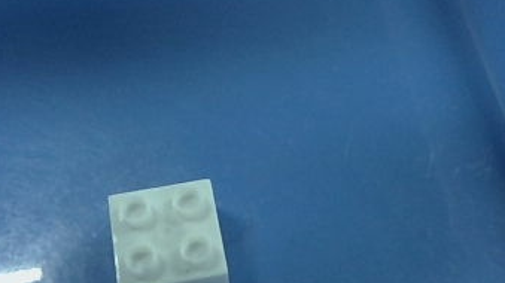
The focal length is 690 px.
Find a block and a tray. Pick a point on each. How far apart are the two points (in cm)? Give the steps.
Block: pixel (166, 228), depth ≈ 20.6 cm
Tray: pixel (344, 37), depth ≈ 26.5 cm
Gap across the image ≈ 9.1 cm
Depth gap = 26.5 − 20.6 = 5.9 cm
Distance = √(gap across the image² + depth gap²) = √(9.1² + 5.9²) = 10.8 cm
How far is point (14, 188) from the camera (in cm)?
23.0
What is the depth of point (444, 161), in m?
0.241
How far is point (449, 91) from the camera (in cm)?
25.5
